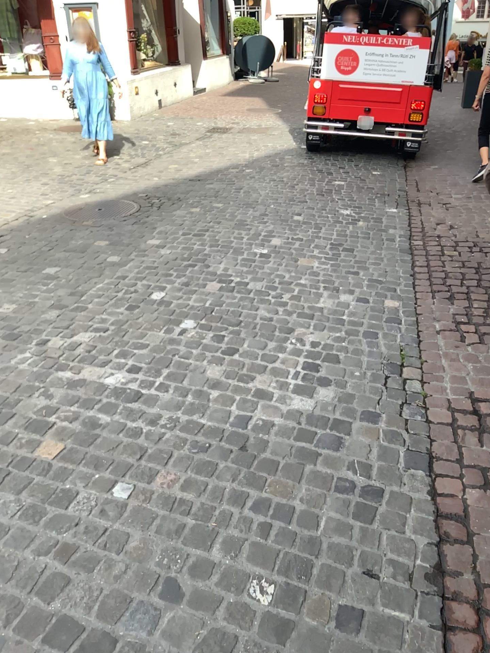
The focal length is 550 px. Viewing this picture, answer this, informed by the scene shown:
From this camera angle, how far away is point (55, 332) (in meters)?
3.04

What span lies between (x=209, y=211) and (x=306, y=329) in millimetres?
2204

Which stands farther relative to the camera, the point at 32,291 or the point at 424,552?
the point at 32,291

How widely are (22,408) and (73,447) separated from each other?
1.27 feet

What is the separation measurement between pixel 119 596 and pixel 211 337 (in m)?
1.55

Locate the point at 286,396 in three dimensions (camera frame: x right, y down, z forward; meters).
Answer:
(0.19, 0.32, 2.53)

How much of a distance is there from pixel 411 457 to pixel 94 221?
11.7ft

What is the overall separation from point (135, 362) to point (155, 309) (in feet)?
1.95

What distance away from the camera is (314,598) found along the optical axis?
163 centimetres

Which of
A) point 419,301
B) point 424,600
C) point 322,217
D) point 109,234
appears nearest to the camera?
point 424,600

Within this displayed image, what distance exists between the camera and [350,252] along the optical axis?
4.13m

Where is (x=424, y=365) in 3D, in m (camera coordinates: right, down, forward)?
(0.91, 0.20, 2.79)

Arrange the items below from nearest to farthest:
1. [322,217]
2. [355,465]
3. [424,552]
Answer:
1. [424,552]
2. [355,465]
3. [322,217]

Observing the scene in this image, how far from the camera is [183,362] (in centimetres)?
276

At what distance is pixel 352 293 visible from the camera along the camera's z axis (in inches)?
138

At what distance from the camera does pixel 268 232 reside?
4456mm

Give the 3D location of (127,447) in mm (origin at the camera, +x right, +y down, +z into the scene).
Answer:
(-471, 484, 2206)

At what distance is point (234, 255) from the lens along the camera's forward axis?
4033mm

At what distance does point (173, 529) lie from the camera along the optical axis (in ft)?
6.07

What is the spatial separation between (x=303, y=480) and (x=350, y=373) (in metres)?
0.80

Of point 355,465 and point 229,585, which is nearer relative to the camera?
point 229,585

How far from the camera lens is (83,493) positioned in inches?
78.1

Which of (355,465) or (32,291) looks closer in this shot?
(355,465)
